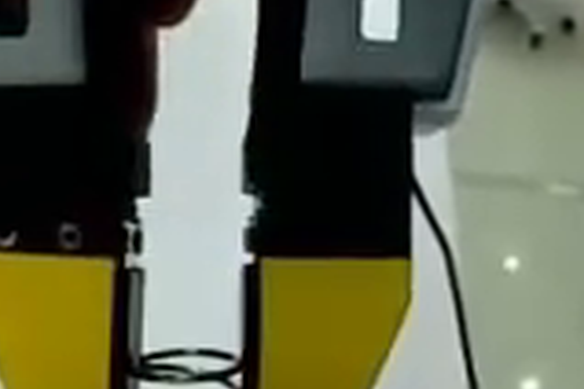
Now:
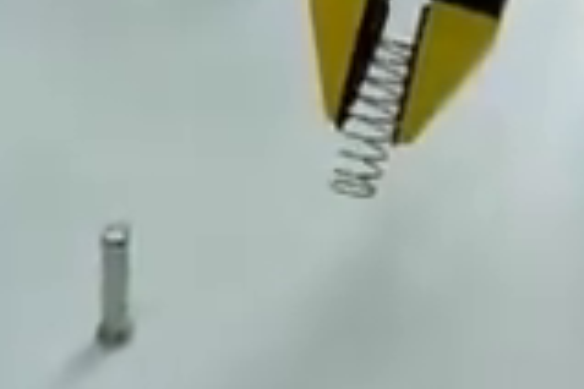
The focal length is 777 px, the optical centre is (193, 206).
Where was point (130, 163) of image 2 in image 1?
out of view
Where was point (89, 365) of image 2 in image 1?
out of view
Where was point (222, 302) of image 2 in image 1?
out of view
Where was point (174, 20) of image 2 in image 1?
out of view
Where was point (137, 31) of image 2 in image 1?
out of view
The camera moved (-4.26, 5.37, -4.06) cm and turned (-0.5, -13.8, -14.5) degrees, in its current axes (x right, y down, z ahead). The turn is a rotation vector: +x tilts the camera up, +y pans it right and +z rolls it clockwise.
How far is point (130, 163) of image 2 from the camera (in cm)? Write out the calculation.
Same point in image 1: out of view, so can't triangulate
Estimated depth ≈ 47.1 cm
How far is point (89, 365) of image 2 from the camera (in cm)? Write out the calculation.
Same point in image 1: out of view, so can't triangulate
Estimated depth ≈ 33.0 cm
